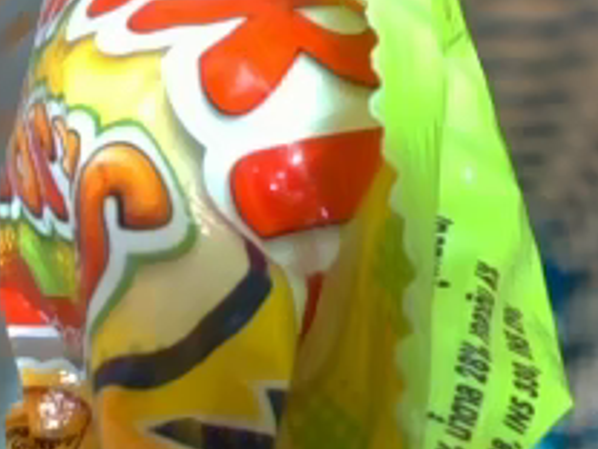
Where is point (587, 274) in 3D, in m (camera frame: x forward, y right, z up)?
(0.386, 0.116, -0.020)

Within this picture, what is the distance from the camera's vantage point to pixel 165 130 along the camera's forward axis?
0.082 metres

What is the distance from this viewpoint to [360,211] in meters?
0.080

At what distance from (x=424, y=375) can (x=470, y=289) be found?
1.1 centimetres

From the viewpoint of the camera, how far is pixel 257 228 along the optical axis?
0.080m

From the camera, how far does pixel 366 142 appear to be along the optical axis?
0.080 meters

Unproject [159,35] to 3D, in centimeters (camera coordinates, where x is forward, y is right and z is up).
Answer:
(8.8, -1.3, 1.8)

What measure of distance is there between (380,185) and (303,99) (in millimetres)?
10

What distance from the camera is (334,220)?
0.080 m

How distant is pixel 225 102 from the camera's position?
82 millimetres

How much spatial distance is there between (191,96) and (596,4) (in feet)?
0.784

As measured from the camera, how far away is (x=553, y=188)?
0.399 meters

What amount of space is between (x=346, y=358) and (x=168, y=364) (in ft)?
0.049

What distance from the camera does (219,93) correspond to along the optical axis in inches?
3.25

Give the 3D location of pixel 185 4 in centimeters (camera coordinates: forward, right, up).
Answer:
(8.9, -1.1, 2.1)

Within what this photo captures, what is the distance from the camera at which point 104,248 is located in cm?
8.2
